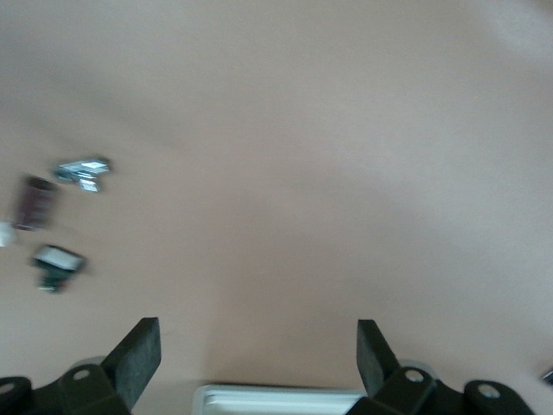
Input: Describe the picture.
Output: A blurry view past two black gripper fingers shows a few small objects on a pale beige surface, with part of a white tray at the bottom edge.
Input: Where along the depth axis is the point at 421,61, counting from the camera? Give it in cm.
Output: Approx. 39.5 centimeters
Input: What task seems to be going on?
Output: Picking up or sorting small parts
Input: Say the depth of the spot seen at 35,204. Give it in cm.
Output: Approx. 39.7 centimeters
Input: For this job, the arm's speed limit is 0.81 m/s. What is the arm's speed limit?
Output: 0.81 m/s
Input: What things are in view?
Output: Shiny silver part, dark cylinder, dark part with pale top, white object at left edge, white tray, dark object at right edge, black gripper fingers
